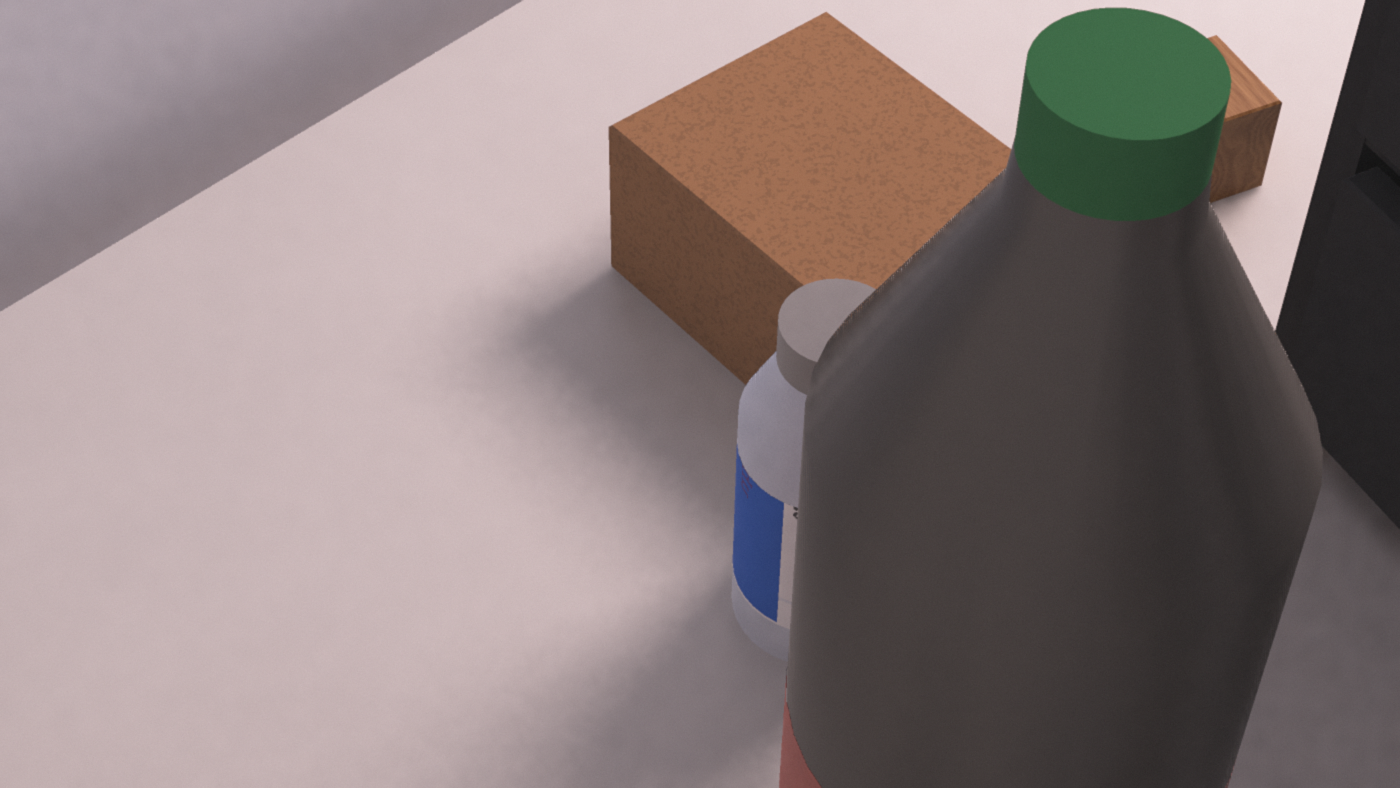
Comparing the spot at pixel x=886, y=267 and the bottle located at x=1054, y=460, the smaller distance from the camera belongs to the bottle located at x=1054, y=460.
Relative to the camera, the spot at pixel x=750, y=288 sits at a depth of seventy centimetres.
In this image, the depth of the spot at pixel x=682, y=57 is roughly eighty-four centimetres.
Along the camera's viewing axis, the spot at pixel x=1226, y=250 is thirty-eight centimetres out.
